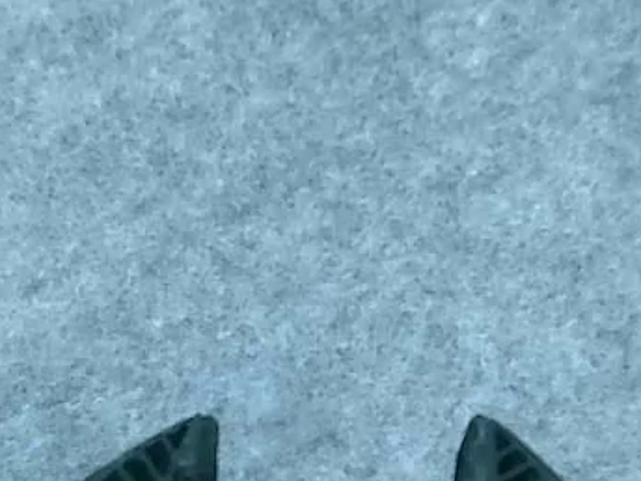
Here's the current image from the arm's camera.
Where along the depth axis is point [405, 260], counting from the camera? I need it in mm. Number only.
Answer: 164
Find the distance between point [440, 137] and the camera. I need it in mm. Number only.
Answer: 162
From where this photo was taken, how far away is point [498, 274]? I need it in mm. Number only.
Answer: 164
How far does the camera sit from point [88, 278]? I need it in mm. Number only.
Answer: 164
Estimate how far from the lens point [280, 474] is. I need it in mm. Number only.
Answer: 166
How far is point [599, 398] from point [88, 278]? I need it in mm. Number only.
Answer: 103
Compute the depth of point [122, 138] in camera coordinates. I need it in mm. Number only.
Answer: 162
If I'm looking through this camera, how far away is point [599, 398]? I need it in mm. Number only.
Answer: 165
